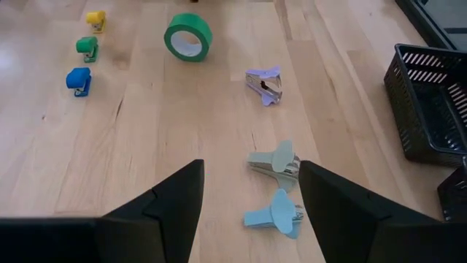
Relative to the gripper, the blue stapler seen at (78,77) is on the left.
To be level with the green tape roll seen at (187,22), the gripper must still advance 0.231m.
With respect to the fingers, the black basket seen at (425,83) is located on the right.
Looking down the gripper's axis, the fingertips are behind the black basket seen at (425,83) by 0.244m.
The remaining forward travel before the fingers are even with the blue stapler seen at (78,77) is 0.201m.
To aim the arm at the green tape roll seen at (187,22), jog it 0.068m left and 0.080m up.
